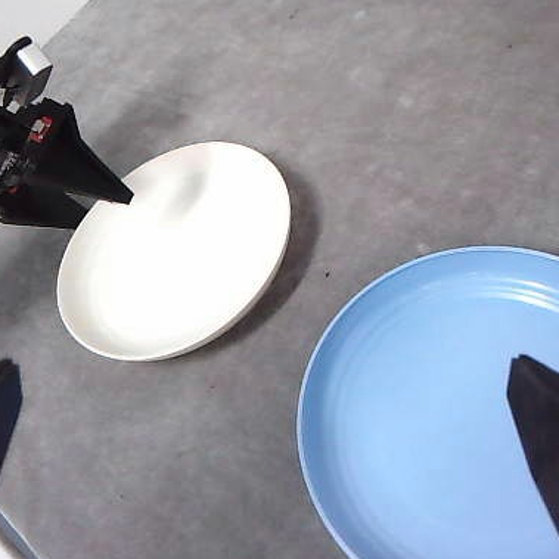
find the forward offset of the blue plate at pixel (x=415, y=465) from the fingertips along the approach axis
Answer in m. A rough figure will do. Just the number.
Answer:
0.18
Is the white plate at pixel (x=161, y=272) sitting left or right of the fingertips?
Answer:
left
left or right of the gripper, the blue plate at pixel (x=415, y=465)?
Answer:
right
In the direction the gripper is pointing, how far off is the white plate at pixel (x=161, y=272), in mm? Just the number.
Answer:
364
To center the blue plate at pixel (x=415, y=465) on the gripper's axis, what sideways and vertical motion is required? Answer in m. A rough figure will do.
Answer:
0.08 right; 0.18 down
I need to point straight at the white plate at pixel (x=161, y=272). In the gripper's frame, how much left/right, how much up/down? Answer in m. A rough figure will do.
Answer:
0.08 left; 0.15 down
